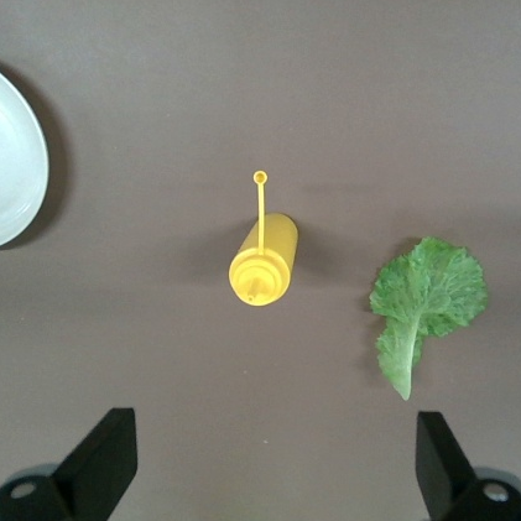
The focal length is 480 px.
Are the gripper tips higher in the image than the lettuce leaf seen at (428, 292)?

no

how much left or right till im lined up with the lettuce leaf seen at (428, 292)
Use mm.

right 136 millimeters

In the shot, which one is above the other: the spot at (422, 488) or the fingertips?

the fingertips

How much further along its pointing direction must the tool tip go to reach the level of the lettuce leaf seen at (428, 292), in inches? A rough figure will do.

13 inches

